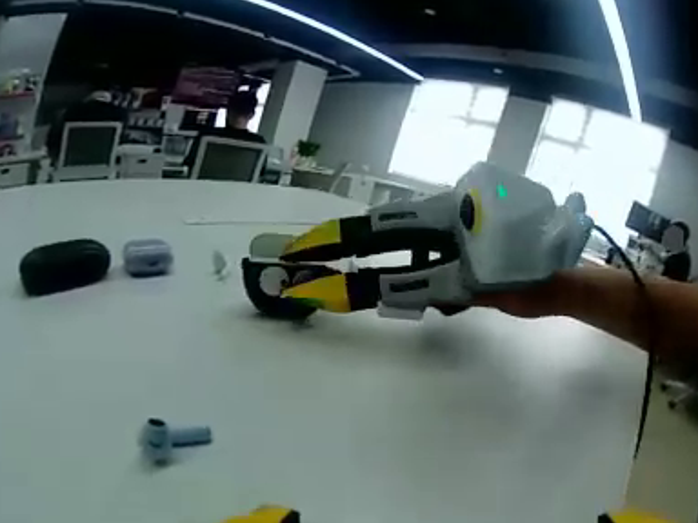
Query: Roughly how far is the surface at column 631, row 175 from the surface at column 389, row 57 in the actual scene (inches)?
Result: 142.2 in
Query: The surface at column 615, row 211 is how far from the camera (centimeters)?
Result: 374.5 cm
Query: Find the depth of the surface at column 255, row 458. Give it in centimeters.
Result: 14.3 cm
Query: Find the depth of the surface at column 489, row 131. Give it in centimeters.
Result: 489.1 cm
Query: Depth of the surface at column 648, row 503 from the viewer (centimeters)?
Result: 92.7 cm
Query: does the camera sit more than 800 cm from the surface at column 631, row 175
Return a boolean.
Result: false
